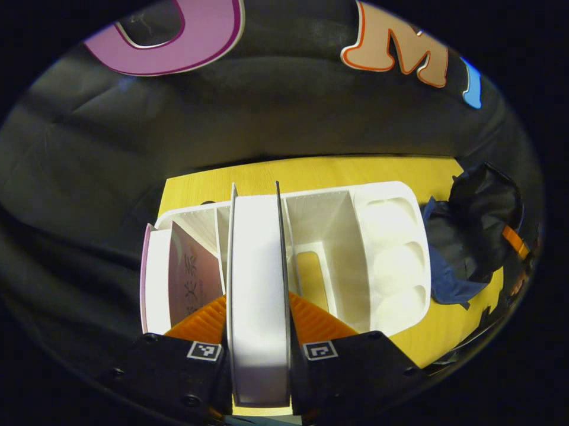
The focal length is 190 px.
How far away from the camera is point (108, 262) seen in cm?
36.8

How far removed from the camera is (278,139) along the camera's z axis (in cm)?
38.4

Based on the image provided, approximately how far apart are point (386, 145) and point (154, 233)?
56.3 cm

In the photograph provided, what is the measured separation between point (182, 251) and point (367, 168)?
519 millimetres

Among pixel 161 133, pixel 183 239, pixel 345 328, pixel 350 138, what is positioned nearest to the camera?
pixel 345 328

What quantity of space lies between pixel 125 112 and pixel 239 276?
0.367m

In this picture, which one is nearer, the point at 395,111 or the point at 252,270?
the point at 252,270

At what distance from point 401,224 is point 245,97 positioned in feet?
1.092

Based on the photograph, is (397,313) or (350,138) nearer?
(397,313)

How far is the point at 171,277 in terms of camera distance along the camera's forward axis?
12.7cm

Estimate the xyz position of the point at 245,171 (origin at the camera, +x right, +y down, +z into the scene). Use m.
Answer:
(-0.094, -0.116, 0.445)

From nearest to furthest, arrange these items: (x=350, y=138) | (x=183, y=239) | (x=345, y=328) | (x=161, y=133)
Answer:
(x=345, y=328)
(x=183, y=239)
(x=161, y=133)
(x=350, y=138)

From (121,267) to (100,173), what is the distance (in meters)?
0.322

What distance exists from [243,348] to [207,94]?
1.180ft

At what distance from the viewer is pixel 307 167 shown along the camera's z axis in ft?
1.539

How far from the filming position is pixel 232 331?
0.081 metres

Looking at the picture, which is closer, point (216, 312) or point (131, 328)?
point (216, 312)

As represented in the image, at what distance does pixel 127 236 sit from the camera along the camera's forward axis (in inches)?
15.85

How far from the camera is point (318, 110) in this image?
31.4cm

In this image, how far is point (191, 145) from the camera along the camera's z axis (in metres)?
0.337

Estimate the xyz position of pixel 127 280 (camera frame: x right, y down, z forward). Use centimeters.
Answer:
(-44.9, 22.8, 37.8)

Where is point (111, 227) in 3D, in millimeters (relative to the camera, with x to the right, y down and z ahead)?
(-472, 44, 360)

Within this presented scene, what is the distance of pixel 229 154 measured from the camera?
39.6 centimetres
